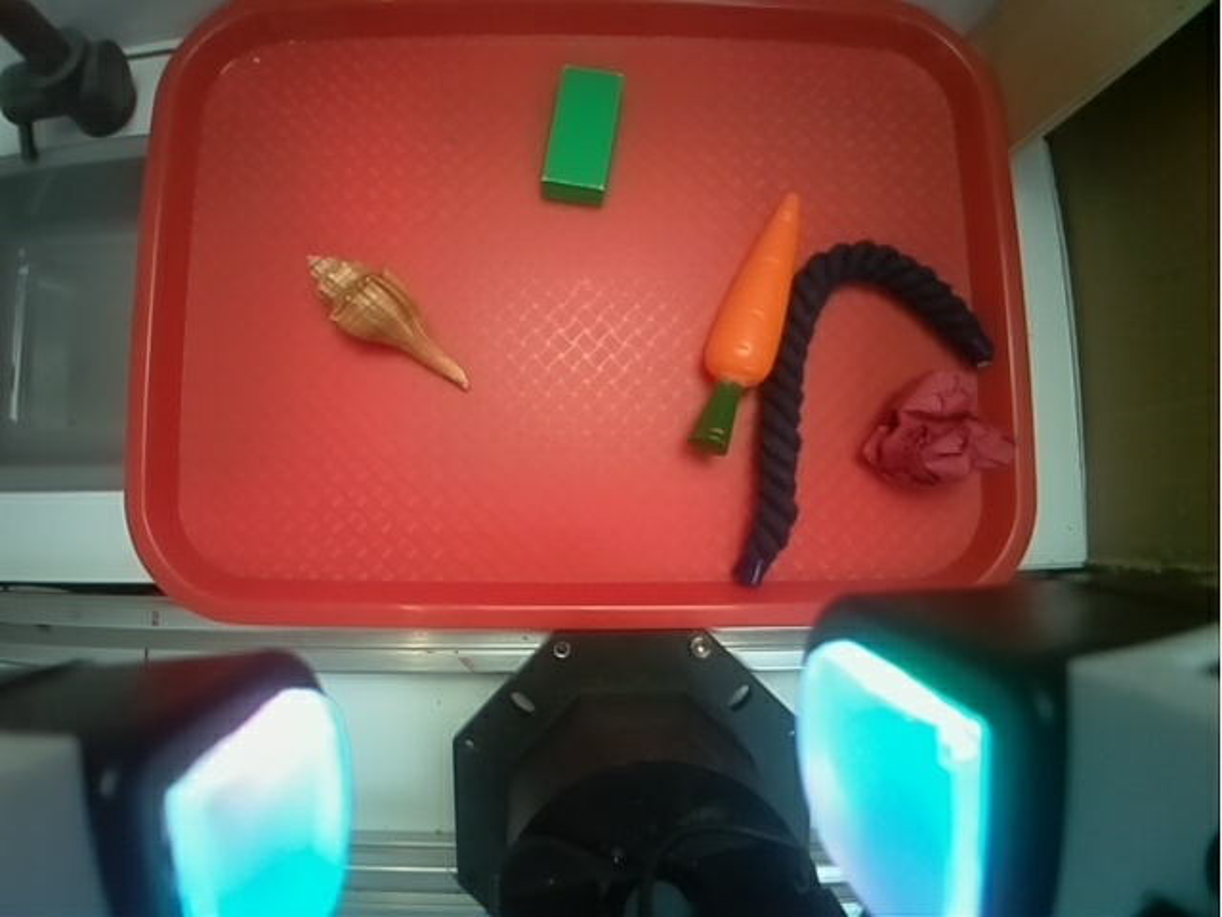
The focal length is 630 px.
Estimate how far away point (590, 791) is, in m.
0.20
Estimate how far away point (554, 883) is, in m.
0.18
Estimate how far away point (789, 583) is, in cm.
28.5
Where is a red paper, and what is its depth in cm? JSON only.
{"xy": [934, 432], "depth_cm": 26.0}
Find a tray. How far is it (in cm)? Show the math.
Location: (575, 575)
Endpoints: (136, 314), (1020, 314)
Apparent span = 1020 - 136 = 884 px
Real span ≈ 40.9 cm
Distance from the camera = focal length * real span / apparent span = 630 * 40.9 / 884 = 29.1 cm
